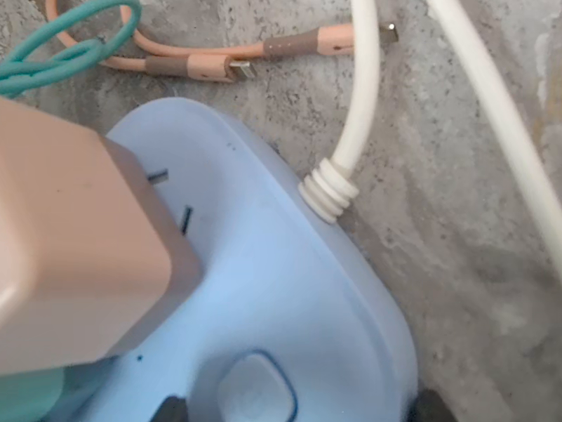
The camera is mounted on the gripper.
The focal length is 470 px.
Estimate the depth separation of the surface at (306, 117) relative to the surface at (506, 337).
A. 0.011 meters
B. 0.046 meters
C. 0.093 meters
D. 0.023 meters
D.
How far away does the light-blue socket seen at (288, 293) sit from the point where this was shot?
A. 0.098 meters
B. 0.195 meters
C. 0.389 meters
A.
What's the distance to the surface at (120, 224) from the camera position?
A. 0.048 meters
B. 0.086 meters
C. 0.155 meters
B.
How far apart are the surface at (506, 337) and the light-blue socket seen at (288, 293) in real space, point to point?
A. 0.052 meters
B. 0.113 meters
A.
